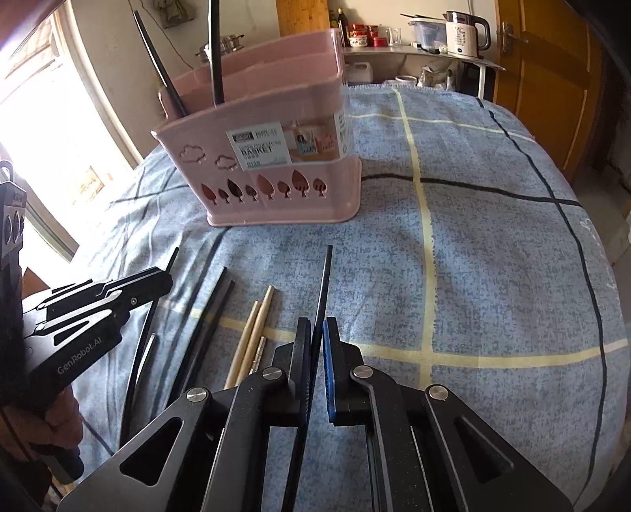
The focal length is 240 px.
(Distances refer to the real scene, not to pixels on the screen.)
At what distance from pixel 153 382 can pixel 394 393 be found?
6.78 inches

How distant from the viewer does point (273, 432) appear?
11.2cm

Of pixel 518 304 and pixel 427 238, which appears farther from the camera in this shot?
pixel 427 238

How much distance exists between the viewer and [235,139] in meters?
0.140

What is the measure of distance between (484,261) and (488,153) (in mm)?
166

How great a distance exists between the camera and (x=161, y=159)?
38.0cm

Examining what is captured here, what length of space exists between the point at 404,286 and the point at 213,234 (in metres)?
0.167

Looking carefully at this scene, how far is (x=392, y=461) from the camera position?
3.8 cm

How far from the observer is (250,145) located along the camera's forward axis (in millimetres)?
144

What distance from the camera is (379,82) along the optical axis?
1096mm

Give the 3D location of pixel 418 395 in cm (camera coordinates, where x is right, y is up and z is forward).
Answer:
(3.3, -4.2, 6.4)

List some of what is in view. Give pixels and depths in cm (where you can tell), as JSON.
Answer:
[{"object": "wooden door", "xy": [552, 79]}, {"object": "kettle", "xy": [467, 33]}, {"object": "pink utensil basket", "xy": [275, 173], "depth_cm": 16.4}]

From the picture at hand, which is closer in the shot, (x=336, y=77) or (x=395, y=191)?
(x=336, y=77)

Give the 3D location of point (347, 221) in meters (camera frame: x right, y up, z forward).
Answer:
(0.026, 0.033, 0.184)

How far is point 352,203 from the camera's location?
0.187 metres

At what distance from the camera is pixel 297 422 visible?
0.199ft

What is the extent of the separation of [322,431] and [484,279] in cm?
13.6

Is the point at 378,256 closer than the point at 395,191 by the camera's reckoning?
Yes
